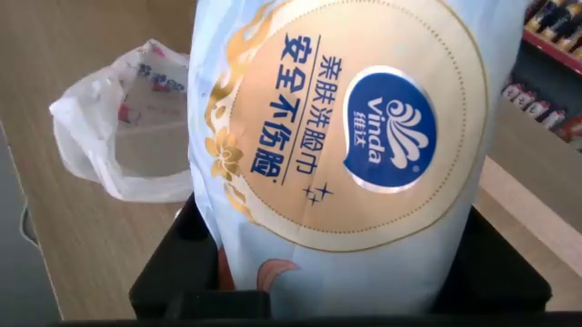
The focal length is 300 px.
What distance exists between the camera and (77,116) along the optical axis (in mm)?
368

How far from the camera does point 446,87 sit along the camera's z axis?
6.1 centimetres

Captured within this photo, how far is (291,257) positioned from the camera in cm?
7.2

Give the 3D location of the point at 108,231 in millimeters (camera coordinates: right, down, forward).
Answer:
(-231, 88, 378)

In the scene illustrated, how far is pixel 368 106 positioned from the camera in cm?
6.4

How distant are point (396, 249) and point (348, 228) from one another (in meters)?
0.012

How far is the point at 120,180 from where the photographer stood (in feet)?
1.137

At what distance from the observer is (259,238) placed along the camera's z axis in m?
0.073

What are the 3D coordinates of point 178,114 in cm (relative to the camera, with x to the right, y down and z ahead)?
(-20.2, -8.7, 54.3)

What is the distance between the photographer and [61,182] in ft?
1.295

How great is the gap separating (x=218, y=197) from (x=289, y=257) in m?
0.023

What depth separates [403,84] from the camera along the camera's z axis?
62mm

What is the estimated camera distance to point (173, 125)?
51.9cm

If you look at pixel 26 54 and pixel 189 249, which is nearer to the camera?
pixel 189 249

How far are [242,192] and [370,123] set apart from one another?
0.034m

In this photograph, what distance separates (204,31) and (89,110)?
14.91 inches

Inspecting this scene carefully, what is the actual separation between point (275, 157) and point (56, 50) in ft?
2.189

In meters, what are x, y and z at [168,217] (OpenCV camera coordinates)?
(-0.170, 0.078, 0.417)

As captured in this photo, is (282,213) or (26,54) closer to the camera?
(282,213)

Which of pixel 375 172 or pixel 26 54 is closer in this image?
pixel 375 172

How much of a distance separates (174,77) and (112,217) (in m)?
0.275
